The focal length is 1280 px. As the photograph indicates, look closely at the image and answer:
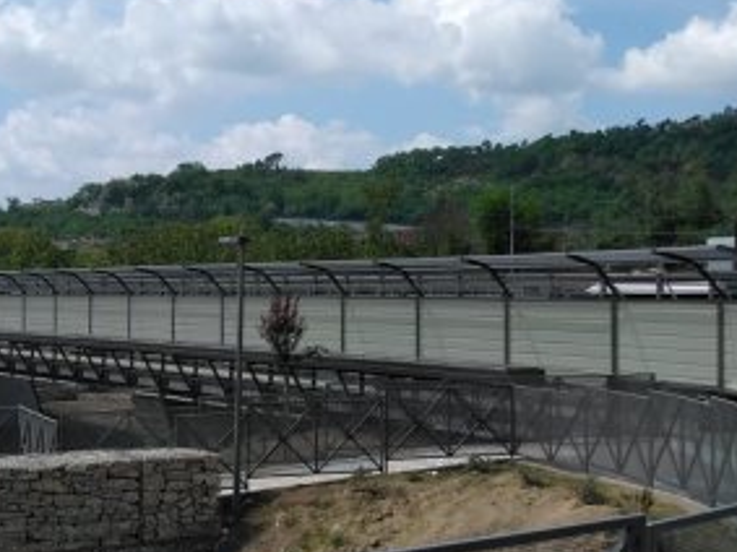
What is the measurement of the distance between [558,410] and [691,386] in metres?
2.21

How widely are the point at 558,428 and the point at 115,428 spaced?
34.2ft

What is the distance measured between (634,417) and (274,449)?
28.6 feet

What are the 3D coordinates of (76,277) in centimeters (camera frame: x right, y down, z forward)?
(-912, 5, 3982)

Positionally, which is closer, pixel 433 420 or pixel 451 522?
pixel 451 522

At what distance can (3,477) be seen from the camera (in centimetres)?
1858

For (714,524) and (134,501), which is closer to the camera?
(714,524)

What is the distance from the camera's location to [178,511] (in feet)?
66.6

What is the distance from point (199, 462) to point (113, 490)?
155 cm

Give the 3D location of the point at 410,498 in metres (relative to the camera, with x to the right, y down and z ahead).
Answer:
(0.63, 3.40, 19.56)

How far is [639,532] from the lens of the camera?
4.76 m

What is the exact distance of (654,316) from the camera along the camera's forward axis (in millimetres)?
20121

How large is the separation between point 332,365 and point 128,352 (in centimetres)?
982

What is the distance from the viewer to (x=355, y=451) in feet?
77.2

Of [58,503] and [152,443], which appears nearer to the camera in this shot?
[58,503]

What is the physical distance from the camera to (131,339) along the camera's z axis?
36212mm

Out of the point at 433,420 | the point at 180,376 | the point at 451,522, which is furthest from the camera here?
the point at 180,376

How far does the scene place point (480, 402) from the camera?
68.6 feet

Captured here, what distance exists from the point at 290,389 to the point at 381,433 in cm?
491

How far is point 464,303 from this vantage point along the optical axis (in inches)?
967

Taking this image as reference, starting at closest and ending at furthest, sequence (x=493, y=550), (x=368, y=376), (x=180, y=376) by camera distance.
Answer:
(x=493, y=550) < (x=368, y=376) < (x=180, y=376)

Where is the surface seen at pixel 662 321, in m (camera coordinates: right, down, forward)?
(4.54, 0.71, 19.97)

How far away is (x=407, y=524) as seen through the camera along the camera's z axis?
61.4 ft
